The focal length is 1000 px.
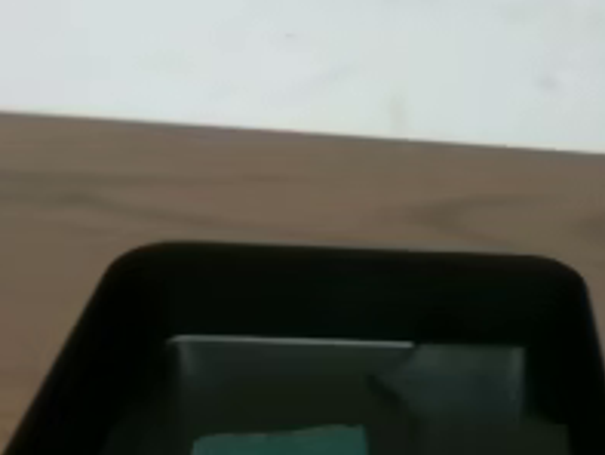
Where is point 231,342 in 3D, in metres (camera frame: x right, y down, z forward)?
(-0.027, 0.049, 0.430)

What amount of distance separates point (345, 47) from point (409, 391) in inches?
10.25

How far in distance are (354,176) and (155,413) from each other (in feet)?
0.712

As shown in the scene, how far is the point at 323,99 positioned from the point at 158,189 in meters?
0.116

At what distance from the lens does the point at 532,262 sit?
0.398 metres

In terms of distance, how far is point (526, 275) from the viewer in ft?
1.310

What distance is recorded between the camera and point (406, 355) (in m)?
0.415

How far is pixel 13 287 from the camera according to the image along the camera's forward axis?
47.4 centimetres

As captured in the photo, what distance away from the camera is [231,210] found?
0.534m

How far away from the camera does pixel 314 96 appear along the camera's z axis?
0.609 m

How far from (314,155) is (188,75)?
9.1cm

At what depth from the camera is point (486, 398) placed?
0.386m

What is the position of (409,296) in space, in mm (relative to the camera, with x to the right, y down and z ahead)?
(45, 29, 413)

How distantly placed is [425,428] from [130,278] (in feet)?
0.433

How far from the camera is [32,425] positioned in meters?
0.333

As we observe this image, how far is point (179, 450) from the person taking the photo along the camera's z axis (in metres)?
0.370

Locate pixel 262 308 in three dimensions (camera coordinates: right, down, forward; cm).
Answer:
(-1.5, 3.4, 42.5)
